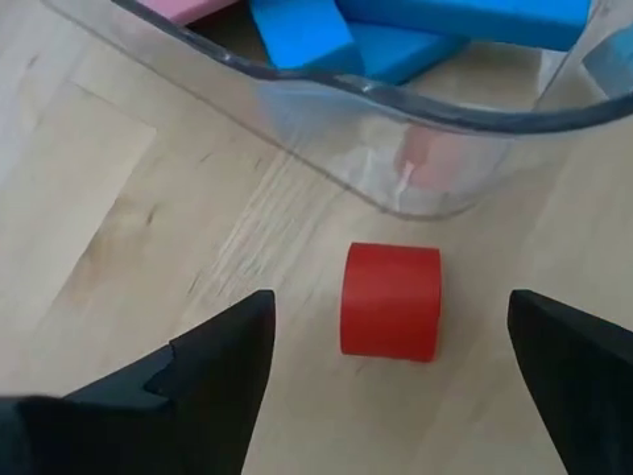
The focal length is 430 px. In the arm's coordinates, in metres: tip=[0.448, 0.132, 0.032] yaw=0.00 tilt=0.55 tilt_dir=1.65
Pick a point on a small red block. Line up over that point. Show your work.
Small red block: pixel (392, 272)
Where the gripper would land: (388, 317)
Gap right in the picture: about 0.002 m
Gap up in the picture: about 0.013 m
Picture right, in the arm's axes = (cos(yaw), sin(yaw)) = (cos(0.00), sin(0.00)) = (1.000, 0.000)
Picture up, in the arm's axes = (-sin(yaw), cos(yaw)) = (0.000, 1.000)
Move = gap right * picture right + gap up * picture up = 0.002 * (1.000, 0.000) + 0.013 * (0.000, 1.000) = (0.002, 0.013) m
Target = tip + move = (0.448, 0.132) + (0.002, 0.013) = (0.450, 0.145) m
Length of the move = sqrt(0.002^2 + 0.013^2) = 0.013 m
Lined up already (within 0.02 m)? 0.013 < 0.02, so yes
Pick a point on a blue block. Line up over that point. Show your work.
Blue block: pixel (401, 52)
Where the gripper would land: (388, 317)
Gap right in the picture: about 0.006 m
Gap up in the picture: about 0.084 m
Picture right, in the arm's axes = (cos(yaw), sin(yaw)) = (cos(0.00), sin(0.00)) = (1.000, 0.000)
Picture up, in the arm's axes = (-sin(yaw), cos(yaw)) = (0.000, 1.000)
Move = gap right * picture right + gap up * picture up = 0.006 * (1.000, 0.000) + 0.084 * (0.000, 1.000) = (0.006, 0.084) m
Target = tip + move = (0.448, 0.132) + (0.006, 0.084) = (0.454, 0.216) m
Length of the move = sqrt(0.006^2 + 0.084^2) = 0.084 m
Lined up already (within 0.02 m)? 0.084 >= 0.02, so no
